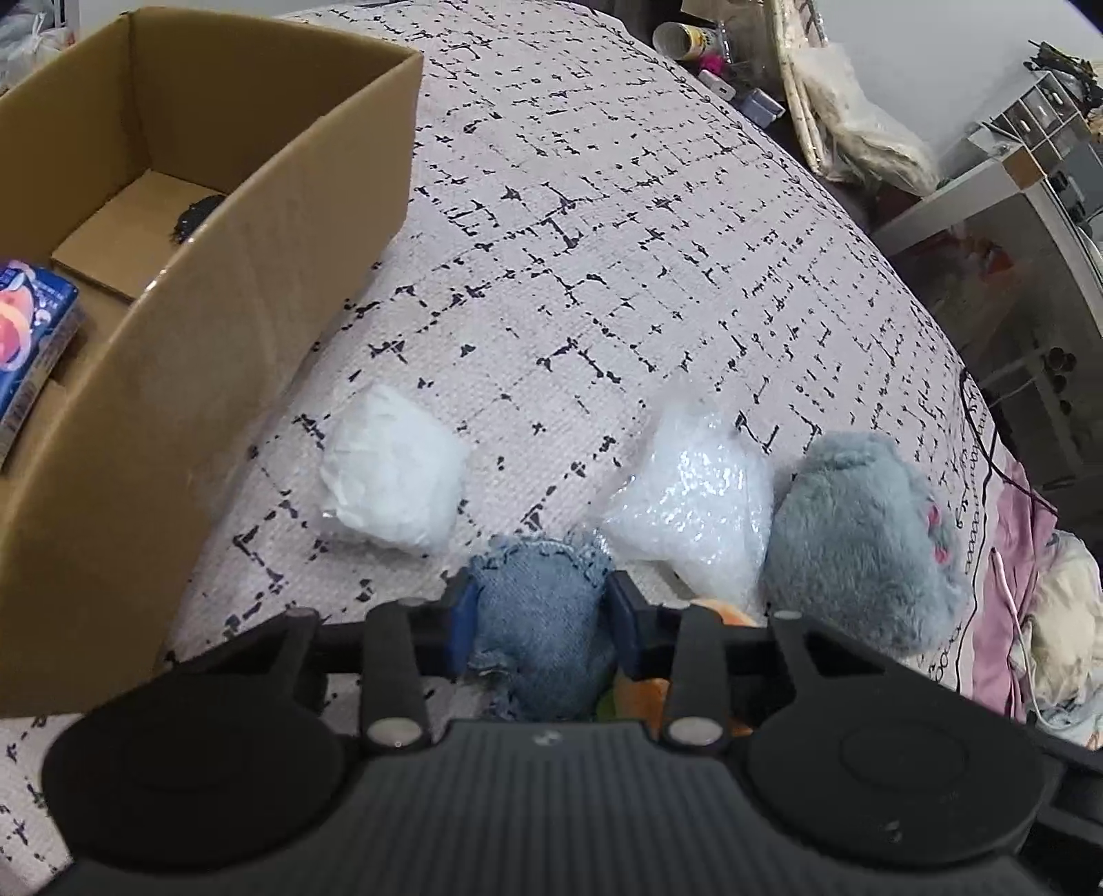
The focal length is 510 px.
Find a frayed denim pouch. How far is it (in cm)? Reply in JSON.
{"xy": [545, 621], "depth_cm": 13.3}
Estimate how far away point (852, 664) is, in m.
0.074
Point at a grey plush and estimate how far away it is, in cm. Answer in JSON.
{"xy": [862, 538], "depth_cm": 15.4}
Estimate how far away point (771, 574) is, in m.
0.187
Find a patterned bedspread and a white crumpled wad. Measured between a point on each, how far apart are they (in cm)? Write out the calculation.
Patterned bedspread: at (621, 242), depth: about 24.9 cm
White crumpled wad: at (393, 476), depth: about 13.7 cm
Difference in the image plane: about 14.3 cm
Depth difference = 24.9 - 13.7 = 11.2 cm
Straight-line distance = sqrt(difference in the image plane^2 + depth difference^2) = sqrt(14.3^2 + 11.2^2) = 18.2 cm
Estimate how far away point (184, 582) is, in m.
0.115
